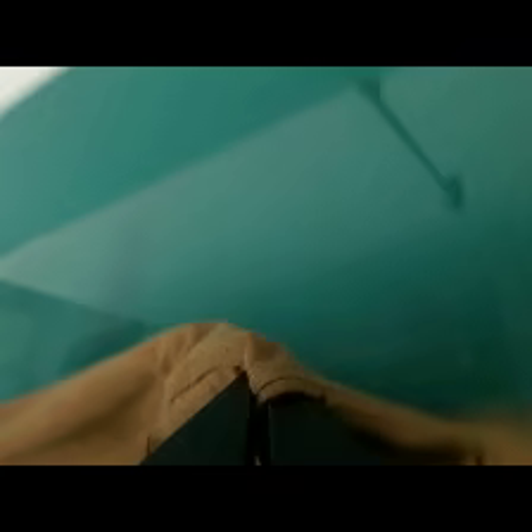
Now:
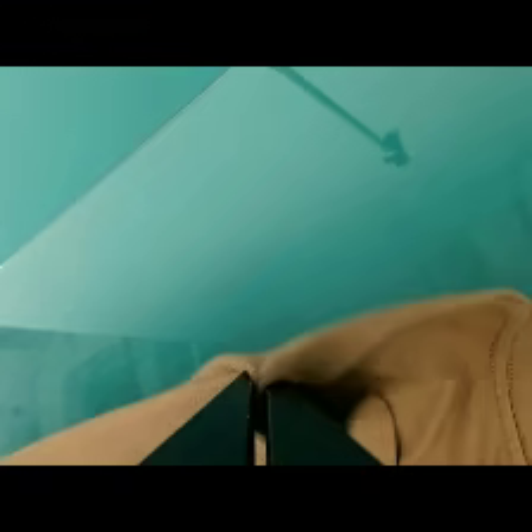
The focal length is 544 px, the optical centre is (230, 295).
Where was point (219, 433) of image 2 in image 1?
on the gripper
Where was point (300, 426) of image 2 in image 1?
on the gripper
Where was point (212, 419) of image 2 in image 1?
on the gripper
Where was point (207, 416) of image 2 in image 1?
on the gripper
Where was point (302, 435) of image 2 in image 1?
on the gripper
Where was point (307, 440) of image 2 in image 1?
on the gripper
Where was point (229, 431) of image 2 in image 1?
on the gripper
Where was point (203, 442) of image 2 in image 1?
on the gripper
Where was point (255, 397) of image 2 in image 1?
on the gripper
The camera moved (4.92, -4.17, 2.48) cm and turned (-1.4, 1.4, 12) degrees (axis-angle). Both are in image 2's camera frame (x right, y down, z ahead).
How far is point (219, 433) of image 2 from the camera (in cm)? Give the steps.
Same point in image 1: it moves with the camera, so can't triangulate
Depth ≈ 11.9 cm
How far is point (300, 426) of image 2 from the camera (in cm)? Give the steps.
Same point in image 1: it moves with the camera, so can't triangulate
Depth ≈ 12.2 cm
